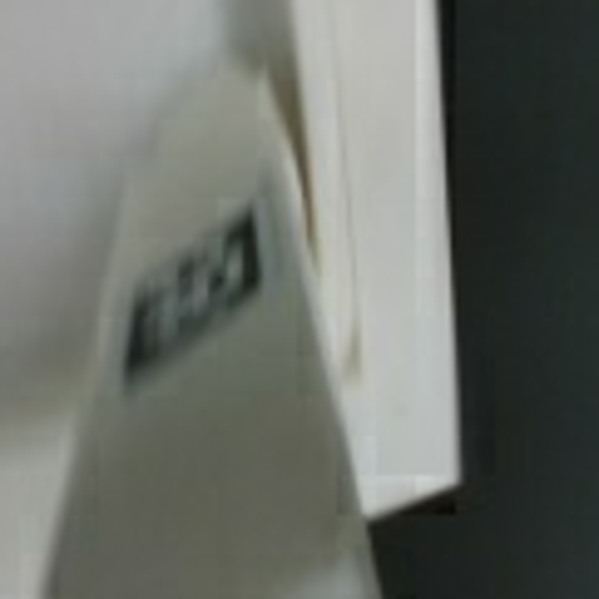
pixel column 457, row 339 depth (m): 0.206
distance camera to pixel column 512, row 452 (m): 0.214
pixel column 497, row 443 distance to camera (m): 0.213
